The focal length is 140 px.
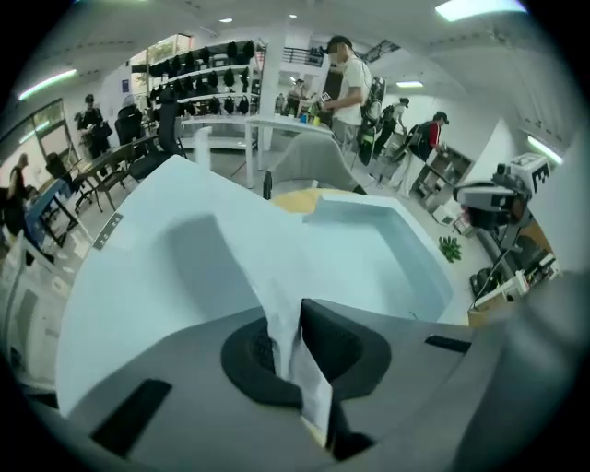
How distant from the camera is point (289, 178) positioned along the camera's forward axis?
0.798 meters

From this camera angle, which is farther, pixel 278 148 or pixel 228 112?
pixel 278 148

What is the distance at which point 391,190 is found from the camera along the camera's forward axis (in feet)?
7.772

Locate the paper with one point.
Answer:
[293, 347]

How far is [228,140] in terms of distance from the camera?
2.260 m

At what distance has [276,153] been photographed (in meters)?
2.447

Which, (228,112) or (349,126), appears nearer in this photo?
(349,126)

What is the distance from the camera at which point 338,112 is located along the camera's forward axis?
0.959m

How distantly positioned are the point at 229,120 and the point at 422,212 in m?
3.740

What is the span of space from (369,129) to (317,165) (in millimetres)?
782

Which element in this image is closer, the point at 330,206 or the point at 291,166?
the point at 330,206

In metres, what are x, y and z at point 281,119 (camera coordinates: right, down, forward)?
(-0.145, -1.112, 1.120)

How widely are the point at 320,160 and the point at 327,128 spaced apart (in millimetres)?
724

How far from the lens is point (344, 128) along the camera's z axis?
100.8cm

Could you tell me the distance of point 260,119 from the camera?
100.8 cm

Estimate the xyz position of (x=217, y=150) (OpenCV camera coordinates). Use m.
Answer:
(-1.556, -1.640, 2.277)

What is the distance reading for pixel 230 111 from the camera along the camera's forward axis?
158.1 centimetres

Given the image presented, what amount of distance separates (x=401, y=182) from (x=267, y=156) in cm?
259.8
